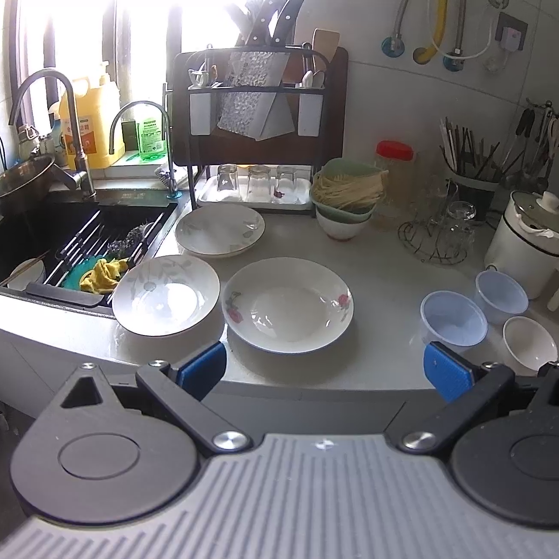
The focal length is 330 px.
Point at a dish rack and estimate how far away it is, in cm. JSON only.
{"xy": [269, 90], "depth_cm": 55.3}
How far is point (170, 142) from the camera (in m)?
0.68
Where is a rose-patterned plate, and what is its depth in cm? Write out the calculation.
Pixel: (288, 304)
Edges: (221, 305), (354, 305)
Size in pixels = 354 - 221 = 133 px
Real size: about 20.4 cm
Distance = focal length * real size / size in pixels = 330 * 20.4 / 133 = 50.6 cm
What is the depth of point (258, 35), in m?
0.47
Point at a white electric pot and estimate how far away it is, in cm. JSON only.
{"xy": [533, 241], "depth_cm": 53.1}
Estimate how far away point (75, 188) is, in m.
0.65
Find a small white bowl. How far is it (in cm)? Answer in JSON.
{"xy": [529, 343], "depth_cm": 50.0}
